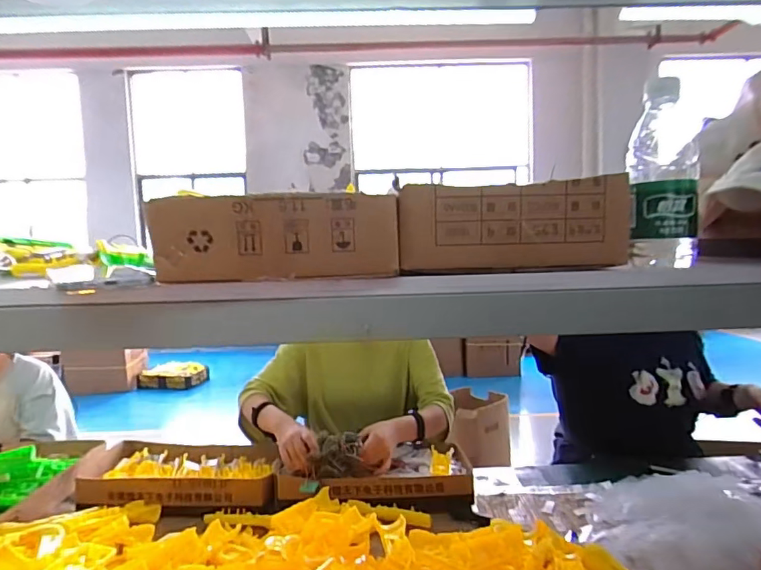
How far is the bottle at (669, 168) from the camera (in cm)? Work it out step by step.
Edge pixels: (661, 77), (652, 255)
Physical size ~ 17.5 cm
Size in pixels = sqrt((661 - 652)**2 + (255 - 77)**2) = 178 px
Focal length ~ 490 px
Depth = focal length * physical size / size in pixels = 490 * 17.5 / 178 = 48.2 cm
